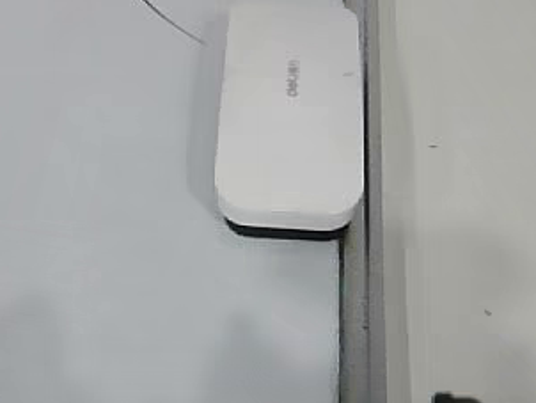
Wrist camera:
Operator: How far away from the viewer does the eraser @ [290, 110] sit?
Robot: The eraser @ [290, 110] sits about 37.3cm away.
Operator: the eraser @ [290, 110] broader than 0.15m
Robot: no
